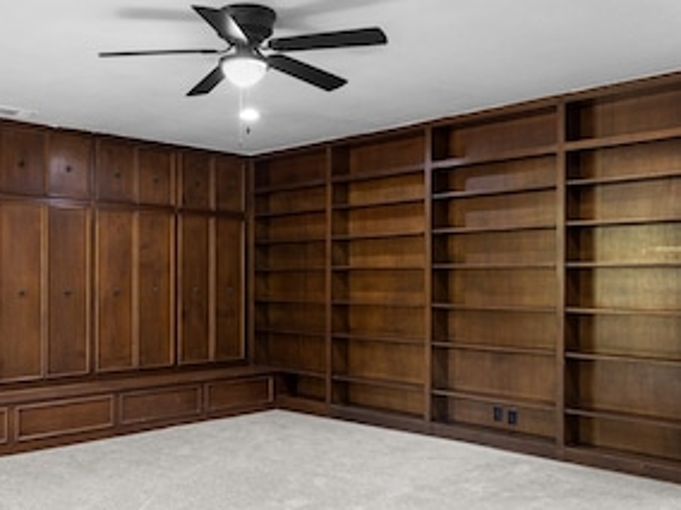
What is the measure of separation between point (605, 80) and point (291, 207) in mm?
3255

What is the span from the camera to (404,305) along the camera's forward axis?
6756 mm

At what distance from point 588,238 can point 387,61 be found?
2.16 metres

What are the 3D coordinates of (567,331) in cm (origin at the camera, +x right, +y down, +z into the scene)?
(155, 55, 566)

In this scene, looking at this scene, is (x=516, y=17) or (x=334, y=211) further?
(x=334, y=211)

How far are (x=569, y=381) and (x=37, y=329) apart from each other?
4056 millimetres

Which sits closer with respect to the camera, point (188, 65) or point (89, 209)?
point (188, 65)

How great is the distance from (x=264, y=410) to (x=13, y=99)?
366 centimetres

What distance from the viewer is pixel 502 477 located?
503 cm

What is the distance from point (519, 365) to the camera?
20.1 feet

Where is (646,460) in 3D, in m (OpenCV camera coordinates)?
(1.96, 1.36, 5.29)

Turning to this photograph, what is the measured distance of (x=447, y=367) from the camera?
21.4 feet

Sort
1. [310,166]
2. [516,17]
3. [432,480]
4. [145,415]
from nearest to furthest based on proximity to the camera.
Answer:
[516,17]
[432,480]
[145,415]
[310,166]

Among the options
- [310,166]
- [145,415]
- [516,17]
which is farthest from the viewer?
[310,166]

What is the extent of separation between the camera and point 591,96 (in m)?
5.56

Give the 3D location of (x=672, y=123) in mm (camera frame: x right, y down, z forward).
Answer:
(2099, -833, 5392)

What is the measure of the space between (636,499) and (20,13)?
4.23 metres

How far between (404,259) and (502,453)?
187cm

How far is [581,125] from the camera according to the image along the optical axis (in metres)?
5.79

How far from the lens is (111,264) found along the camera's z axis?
21.4 feet

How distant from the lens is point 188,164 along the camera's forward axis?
23.8ft

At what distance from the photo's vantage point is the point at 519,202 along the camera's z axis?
6.12m

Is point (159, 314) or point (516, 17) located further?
point (159, 314)
